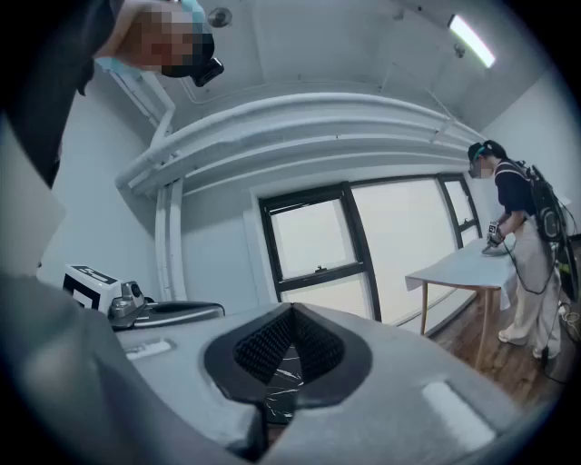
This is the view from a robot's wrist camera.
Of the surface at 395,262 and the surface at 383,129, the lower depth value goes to the surface at 383,129.
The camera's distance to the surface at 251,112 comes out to 65 centimeters.
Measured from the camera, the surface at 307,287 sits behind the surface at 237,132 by 51 centimeters.
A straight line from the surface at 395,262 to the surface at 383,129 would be 132 centimeters long.
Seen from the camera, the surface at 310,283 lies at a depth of 125 centimeters.
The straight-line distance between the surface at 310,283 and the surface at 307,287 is 7 centimeters.
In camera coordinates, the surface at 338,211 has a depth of 142 centimeters.
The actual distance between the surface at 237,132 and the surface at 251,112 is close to 18 centimeters.
